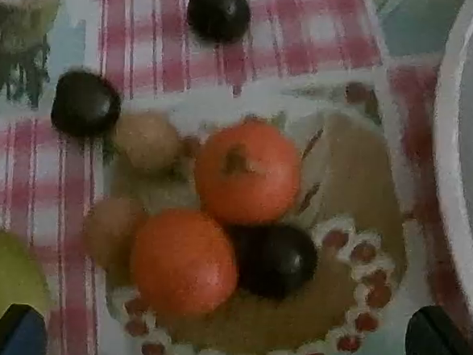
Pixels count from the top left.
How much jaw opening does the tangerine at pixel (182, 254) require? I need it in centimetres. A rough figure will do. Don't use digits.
three centimetres
